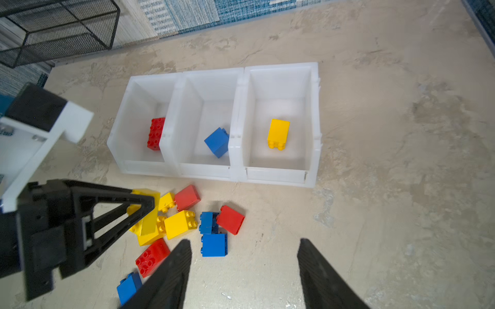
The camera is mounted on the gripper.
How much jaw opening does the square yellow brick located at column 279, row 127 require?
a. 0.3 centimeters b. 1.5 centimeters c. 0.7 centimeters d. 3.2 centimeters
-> d. 3.2 centimeters
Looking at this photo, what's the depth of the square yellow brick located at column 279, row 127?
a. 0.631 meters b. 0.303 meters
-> b. 0.303 meters
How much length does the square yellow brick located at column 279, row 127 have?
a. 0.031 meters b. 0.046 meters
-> b. 0.046 meters
